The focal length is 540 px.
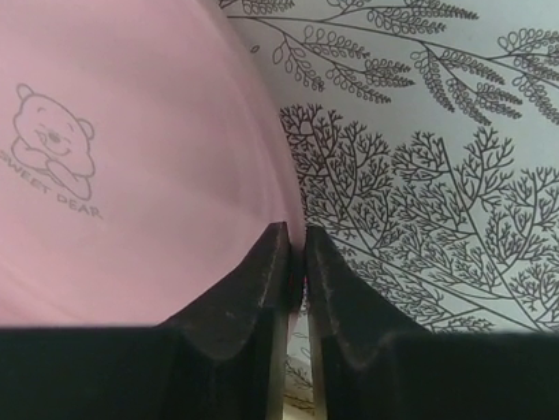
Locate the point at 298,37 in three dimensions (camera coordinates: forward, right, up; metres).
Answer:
(0.138, 0.005, 0.045)

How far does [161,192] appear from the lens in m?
0.17

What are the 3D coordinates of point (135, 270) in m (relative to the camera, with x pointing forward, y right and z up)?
(0.195, -0.051, -0.021)

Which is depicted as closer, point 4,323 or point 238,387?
point 238,387

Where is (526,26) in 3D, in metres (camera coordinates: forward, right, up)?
(0.115, 0.055, 0.041)

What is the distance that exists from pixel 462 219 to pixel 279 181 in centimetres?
5.3

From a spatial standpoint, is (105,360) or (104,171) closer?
(105,360)

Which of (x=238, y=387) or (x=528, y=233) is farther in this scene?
(x=528, y=233)

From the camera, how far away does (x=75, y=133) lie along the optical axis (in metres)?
0.17

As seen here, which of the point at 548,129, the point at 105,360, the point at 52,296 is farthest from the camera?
the point at 52,296

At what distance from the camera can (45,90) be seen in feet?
0.56

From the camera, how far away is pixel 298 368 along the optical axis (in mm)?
200

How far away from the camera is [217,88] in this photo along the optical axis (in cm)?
14.9

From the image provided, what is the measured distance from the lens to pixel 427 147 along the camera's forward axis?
0.455 feet

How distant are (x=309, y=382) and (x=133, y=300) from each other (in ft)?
0.24

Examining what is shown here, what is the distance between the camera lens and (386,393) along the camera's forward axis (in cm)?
4.0

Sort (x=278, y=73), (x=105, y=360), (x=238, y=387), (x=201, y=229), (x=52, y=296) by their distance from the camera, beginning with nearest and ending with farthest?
(x=105, y=360) < (x=238, y=387) < (x=278, y=73) < (x=201, y=229) < (x=52, y=296)

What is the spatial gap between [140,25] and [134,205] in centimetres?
6.1

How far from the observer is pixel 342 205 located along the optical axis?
0.16 meters

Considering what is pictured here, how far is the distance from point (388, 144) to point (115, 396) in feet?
0.39

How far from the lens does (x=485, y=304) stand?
6.15 inches

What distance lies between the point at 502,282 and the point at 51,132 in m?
0.15
